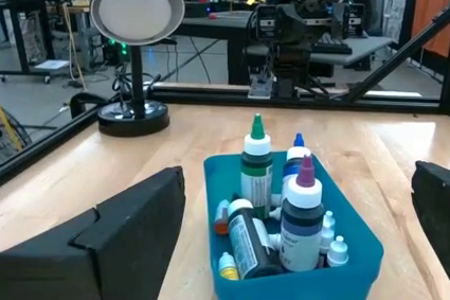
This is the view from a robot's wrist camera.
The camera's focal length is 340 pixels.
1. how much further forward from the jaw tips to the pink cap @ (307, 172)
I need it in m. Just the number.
0.135
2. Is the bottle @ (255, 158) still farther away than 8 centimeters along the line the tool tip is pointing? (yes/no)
yes
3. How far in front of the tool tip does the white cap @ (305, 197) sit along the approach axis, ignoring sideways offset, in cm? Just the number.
12.7
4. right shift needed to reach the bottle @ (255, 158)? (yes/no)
no
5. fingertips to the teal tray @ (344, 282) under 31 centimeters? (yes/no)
yes
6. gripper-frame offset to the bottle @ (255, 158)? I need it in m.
left 0.020, down 0.102, forward 0.205
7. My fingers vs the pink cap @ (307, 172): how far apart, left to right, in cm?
right 2.2
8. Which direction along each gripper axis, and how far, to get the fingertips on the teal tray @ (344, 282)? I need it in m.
right 0.049, down 0.149, forward 0.098
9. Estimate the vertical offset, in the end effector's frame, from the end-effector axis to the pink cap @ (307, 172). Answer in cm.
down 7.7
